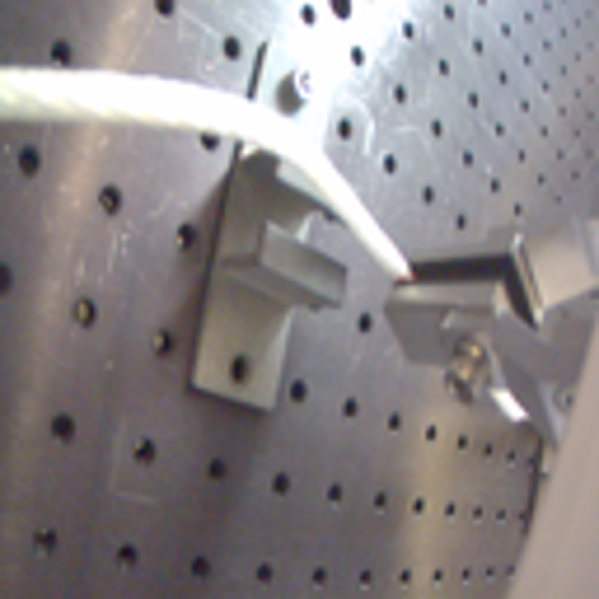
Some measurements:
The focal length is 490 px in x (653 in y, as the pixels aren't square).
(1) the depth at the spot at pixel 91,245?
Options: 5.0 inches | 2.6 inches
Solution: 5.0 inches
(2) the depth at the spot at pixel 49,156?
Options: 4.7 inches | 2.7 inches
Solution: 4.7 inches
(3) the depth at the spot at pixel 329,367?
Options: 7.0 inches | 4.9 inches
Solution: 7.0 inches
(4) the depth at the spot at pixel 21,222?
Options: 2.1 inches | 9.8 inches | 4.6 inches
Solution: 4.6 inches
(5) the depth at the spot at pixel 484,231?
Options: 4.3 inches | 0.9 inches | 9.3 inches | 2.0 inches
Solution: 9.3 inches
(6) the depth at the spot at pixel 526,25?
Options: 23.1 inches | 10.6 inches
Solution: 10.6 inches
